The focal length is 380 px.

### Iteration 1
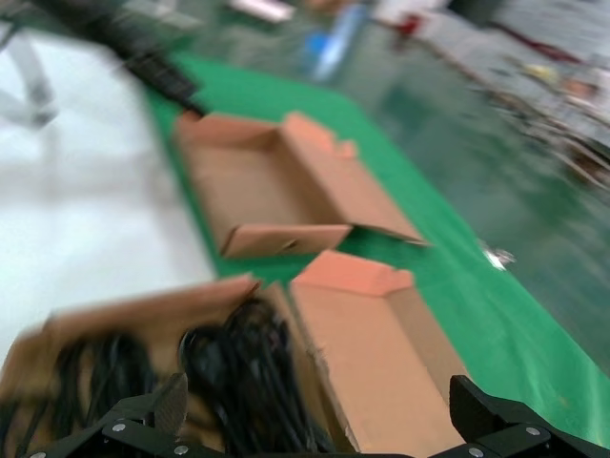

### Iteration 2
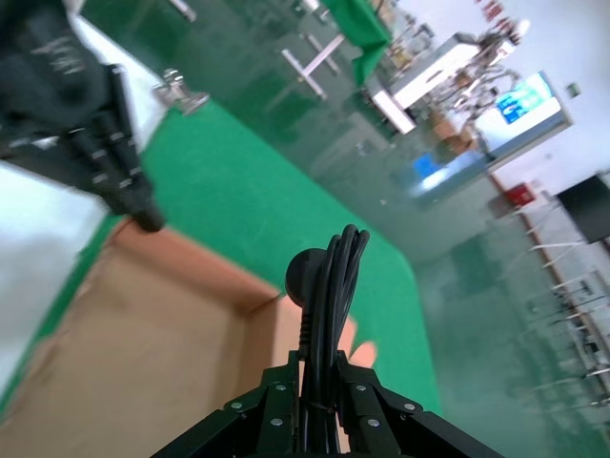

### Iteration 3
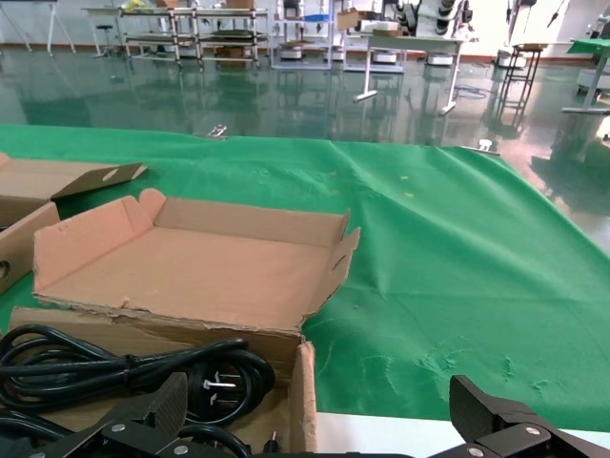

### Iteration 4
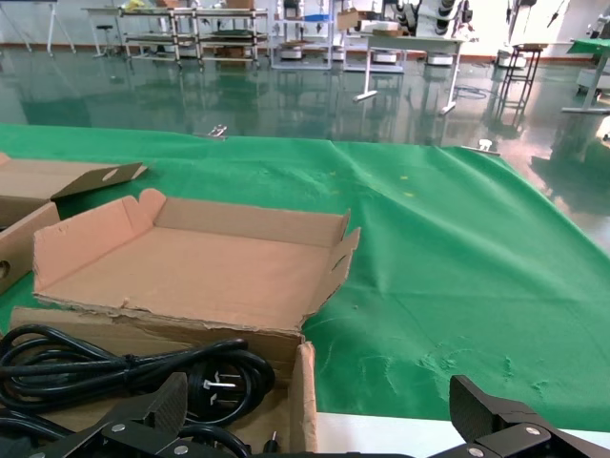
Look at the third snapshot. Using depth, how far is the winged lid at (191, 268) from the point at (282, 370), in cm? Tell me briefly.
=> They're about 14.7 cm apart.
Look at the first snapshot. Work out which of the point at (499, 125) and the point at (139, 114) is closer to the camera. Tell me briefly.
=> The point at (139, 114) is nearer.
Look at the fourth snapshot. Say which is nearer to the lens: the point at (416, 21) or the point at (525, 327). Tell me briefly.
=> It looks like the point at (525, 327) is nearer.
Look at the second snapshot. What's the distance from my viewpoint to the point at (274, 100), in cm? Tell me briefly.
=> 292.4 cm.
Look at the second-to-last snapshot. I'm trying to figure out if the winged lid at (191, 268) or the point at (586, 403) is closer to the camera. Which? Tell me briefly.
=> The point at (586, 403) is closer to the camera.
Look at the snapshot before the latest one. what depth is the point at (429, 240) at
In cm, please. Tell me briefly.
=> It's 43.9 cm away.
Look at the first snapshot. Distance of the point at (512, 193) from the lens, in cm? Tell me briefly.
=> Its depth is about 322.3 cm.
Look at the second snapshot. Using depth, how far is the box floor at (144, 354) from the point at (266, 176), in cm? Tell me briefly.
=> approx 35.8 cm
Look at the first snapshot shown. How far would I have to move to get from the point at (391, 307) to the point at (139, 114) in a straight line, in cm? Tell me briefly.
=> approx 48.9 cm
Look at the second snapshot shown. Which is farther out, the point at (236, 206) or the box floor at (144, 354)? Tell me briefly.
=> The point at (236, 206) is further away.
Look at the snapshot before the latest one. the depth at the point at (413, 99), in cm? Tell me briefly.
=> Roughly 341.2 cm.
